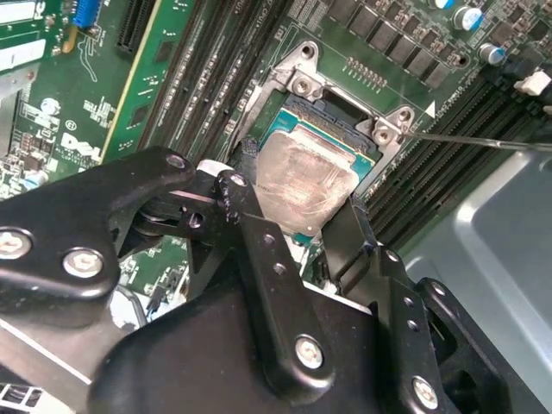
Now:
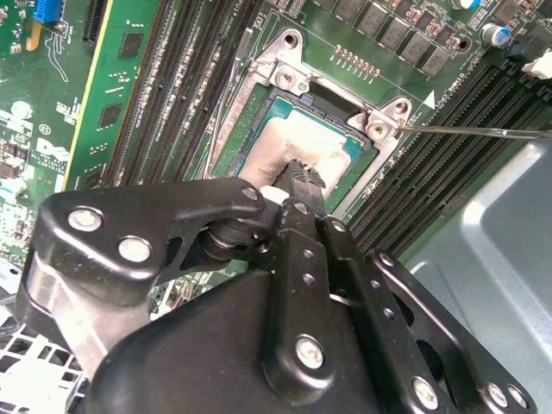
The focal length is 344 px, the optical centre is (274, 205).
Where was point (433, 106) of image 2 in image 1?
[433, 115]
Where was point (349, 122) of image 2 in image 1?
[357, 127]
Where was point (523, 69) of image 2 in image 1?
[515, 86]
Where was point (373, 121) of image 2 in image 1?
[379, 127]
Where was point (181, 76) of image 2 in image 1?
[204, 80]
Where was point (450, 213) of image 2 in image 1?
[444, 213]
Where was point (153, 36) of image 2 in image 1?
[181, 43]
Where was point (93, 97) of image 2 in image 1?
[128, 98]
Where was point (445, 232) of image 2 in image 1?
[439, 230]
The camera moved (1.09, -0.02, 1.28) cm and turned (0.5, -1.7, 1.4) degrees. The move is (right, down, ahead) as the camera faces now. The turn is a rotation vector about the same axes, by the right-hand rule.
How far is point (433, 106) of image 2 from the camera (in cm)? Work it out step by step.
Same point in image 1: (433, 115)
Lens distortion: small
Without the rotation = (433, 115) rotated by (-0.5, 1.7, -1.4) degrees = (443, 113)
Shift in x = 443 - 433 = 10 px
Pixels from centre = 443 - 274 = 169 px
Depth = (focal length · move right - pixels from centre · move ahead) / shift = (344 · 1.09 - 169 · 1.28) / 10 = (374.96 - 216.32) / 10 = 158.64 / 10 = 15.9 cm
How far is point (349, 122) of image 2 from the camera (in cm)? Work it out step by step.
Same point in image 1: (357, 127)
Lens distortion: small
Without the rotation = (357, 127) rotated by (-0.5, 1.7, -1.4) degrees = (366, 127)
Shift in x = 366 - 349 = 17 px
Pixels from centre = 366 - 274 = 92 px
Depth = (focal length · move right - pixels from centre · move ahead) / shift = (344 · 1.09 - 92 · 1.28) / 17 = (374.96 - 117.76) / 17 = 257.2 / 17 = 15.1 cm
